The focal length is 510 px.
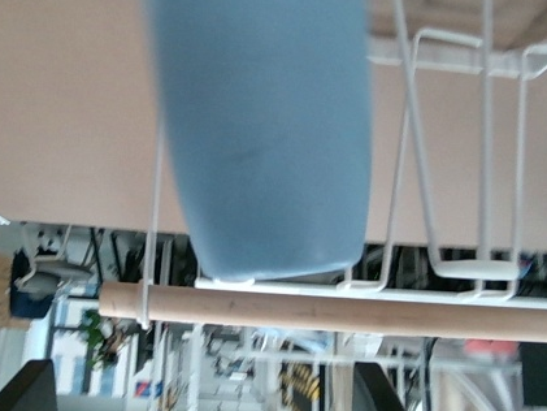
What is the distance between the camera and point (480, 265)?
0.552ft

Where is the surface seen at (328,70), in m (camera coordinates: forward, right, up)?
(0.147, 0.016, 0.039)

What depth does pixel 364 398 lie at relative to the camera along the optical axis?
0.138 m

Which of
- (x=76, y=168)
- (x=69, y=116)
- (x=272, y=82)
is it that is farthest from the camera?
(x=76, y=168)

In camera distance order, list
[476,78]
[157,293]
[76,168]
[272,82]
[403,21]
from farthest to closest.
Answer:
[76,168], [476,78], [403,21], [157,293], [272,82]

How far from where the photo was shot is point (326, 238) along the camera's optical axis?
14.3 centimetres

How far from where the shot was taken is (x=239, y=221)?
0.473ft

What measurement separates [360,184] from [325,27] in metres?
0.047

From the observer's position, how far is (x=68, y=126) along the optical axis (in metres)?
0.460

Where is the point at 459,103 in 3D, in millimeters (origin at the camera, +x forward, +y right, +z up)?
(399, 143, 79)

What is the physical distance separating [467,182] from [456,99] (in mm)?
218

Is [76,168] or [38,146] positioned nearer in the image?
[38,146]

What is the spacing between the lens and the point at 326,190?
0.472 ft

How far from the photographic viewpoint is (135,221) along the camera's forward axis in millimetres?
828

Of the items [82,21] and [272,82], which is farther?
[82,21]

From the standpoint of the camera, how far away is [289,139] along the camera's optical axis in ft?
0.464

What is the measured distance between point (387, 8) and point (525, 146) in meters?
0.259

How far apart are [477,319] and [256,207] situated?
0.387 feet

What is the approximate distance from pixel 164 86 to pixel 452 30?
21.1 cm

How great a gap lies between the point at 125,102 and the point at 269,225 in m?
0.305

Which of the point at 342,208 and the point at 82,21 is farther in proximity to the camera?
the point at 82,21

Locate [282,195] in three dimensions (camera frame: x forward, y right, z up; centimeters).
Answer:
(14.1, 0.2, 0.3)

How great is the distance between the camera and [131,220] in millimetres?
830
